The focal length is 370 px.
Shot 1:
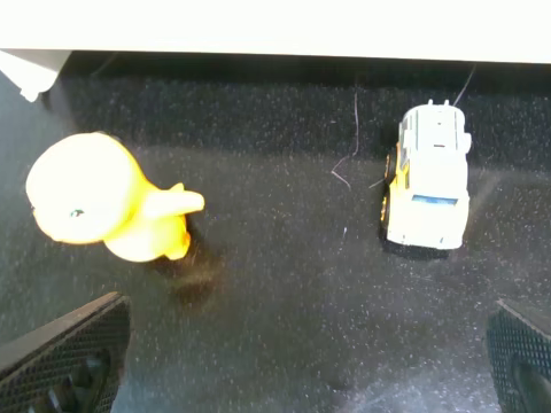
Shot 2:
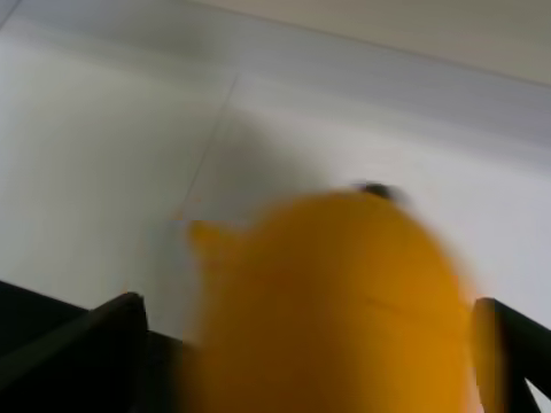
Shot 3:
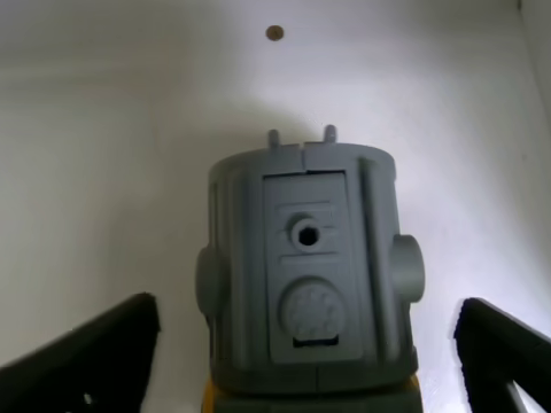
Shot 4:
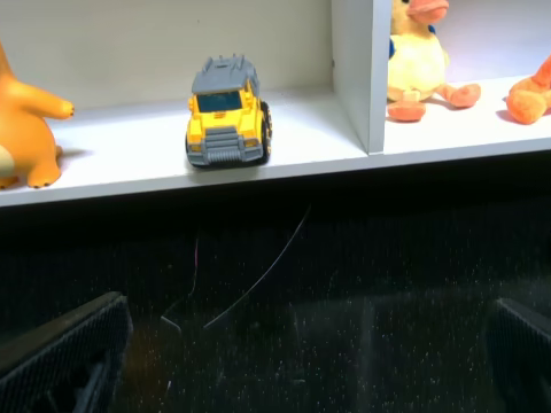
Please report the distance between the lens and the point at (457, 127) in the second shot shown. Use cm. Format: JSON {"result_cm": 20.7}
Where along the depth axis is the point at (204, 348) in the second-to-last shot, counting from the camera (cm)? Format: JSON {"result_cm": 13.0}
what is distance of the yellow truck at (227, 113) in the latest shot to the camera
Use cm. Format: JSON {"result_cm": 25.5}
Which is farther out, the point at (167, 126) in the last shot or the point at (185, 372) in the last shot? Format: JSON {"result": "point at (167, 126) in the last shot"}
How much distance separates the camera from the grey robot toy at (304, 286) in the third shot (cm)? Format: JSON {"result_cm": 8.0}
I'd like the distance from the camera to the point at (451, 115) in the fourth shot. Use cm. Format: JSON {"result_cm": 32.9}
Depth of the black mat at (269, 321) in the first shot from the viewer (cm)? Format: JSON {"result_cm": 29.4}
